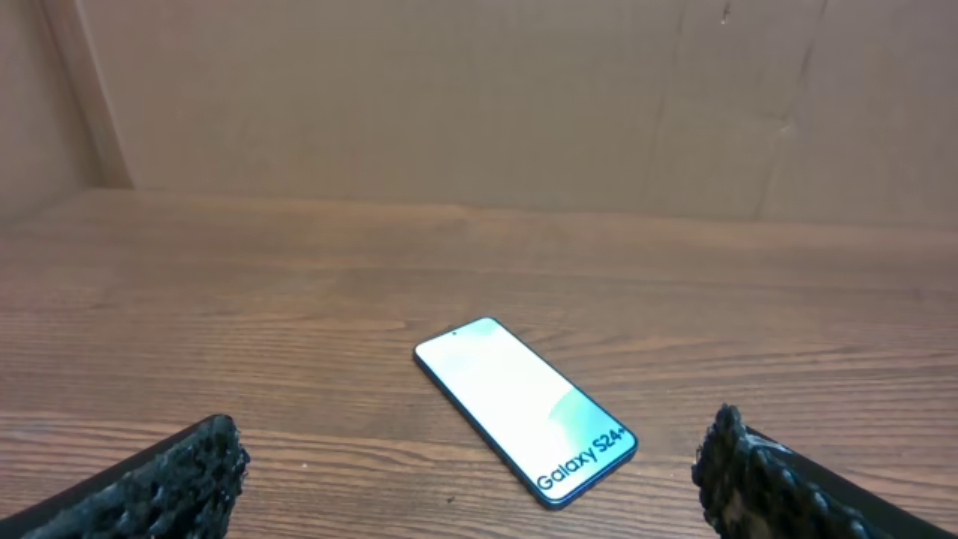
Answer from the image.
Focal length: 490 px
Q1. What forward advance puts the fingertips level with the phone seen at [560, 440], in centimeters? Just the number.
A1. 14.9

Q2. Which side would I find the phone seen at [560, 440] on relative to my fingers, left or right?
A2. right

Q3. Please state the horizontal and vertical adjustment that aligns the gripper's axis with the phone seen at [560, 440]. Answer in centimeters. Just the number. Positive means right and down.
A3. (4.9, 15.1)

